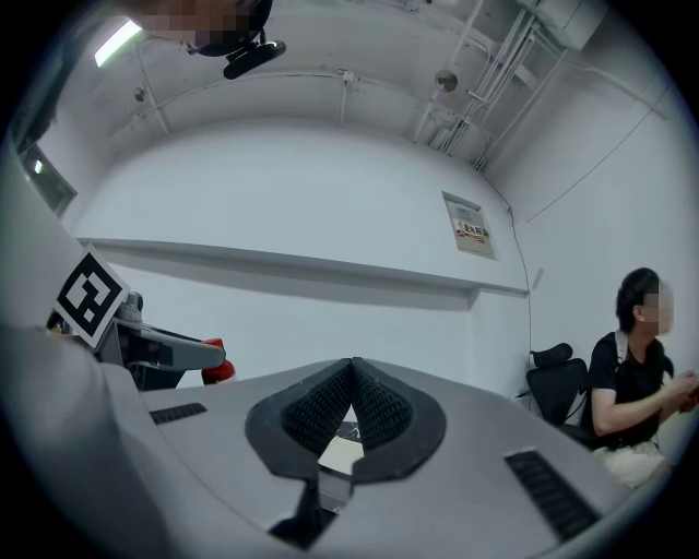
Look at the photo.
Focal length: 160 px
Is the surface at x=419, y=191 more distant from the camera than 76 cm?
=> Yep.
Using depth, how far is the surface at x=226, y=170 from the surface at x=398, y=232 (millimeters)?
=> ~1216 mm.
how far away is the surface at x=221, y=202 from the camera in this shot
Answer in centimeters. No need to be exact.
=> ~76 cm.
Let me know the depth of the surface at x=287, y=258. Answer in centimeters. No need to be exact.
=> ~77 cm.
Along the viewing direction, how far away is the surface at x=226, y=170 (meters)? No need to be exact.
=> ~0.85 m.
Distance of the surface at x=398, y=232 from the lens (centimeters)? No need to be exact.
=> ~89 cm.
